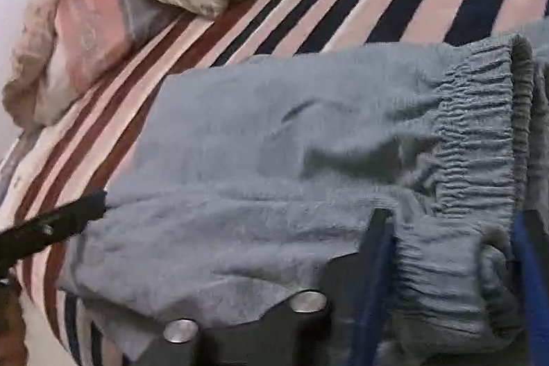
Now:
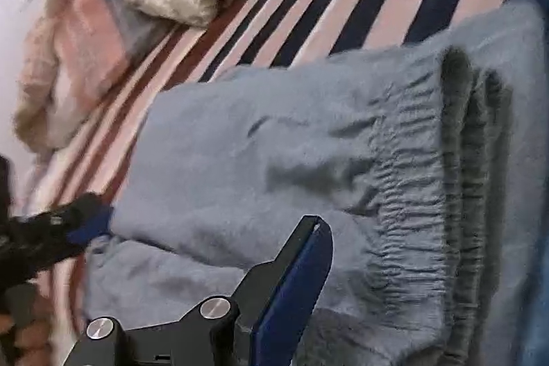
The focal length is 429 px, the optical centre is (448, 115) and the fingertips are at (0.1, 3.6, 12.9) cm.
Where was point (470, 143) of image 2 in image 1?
[534, 130]
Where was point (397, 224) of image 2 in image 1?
[457, 203]
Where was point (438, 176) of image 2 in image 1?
[509, 160]
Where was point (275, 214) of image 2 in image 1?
[314, 203]
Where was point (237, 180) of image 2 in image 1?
[266, 163]
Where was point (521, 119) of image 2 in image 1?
out of view
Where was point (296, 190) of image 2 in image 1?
[338, 174]
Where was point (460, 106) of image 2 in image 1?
[527, 98]
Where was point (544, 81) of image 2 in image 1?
out of view
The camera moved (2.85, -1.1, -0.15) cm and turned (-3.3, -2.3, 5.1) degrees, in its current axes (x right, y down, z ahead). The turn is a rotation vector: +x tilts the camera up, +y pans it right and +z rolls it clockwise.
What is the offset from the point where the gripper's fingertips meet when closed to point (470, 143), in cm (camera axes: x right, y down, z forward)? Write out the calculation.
Same point in image 1: (534, 130)
Lens distortion: small
Corrected for the turn = (534, 130) rotated by (3.3, 2.3, -5.1) degrees = (552, 97)
Shift in x = 552 - 470 = 82 px
Pixels from centre = 552 - 448 = 104 px
Depth = (focal length * move right - pixels from centre * move ahead) / shift = (429 * 2.85 - 104 * (-0.15)) / 82 = (1222.65 - (-15.6)) / 82 = 1238.25 / 82 = 15.1 cm
Right of the camera = (x - centre x) * depth / focal length = (470 - 448) * 15.1 / 429 = 0.8 cm
Down from the camera = (y - centre y) * depth / focal length = (143 - 115) * 15.1 / 429 = 1.0 cm
Offset = (right, down, depth) - fingertips = (0.8, 1.0, 15.1) - (0.1, 3.6, 12.9) = (0.7, -2.6, 2.2) cm
Would the fingertips close on that exact spot? no
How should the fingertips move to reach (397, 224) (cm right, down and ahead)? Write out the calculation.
Same point in image 1: (457, 203)
Lens distortion: small
Corrected for the turn = (457, 203) rotated by (3.3, 2.3, -5.1) degrees = (481, 176)
Shift in x = 481 - 397 = 84 px
Pixels from centre = 481 - 448 = 33 px
Depth = (focal length * move right - pixels from centre * move ahead) / shift = (429 * 2.85 - 33 * (-0.15)) / 84 = (1222.65 - (-4.95)) / 84 = 1227.6 / 84 = 14.6 cm
Right of the camera = (x - centre x) * depth / focal length = (397 - 448) * 14.6 / 429 = -1.7 cm
Down from the camera = (y - centre y) * depth / focal length = (224 - 115) * 14.6 / 429 = 3.7 cm
Offset = (right, down, depth) - fingertips = (-1.7, 3.7, 14.6) - (0.1, 3.6, 12.9) = (-1.8, 0.1, 1.7) cm
Would the fingertips close on that exact spot? maybe
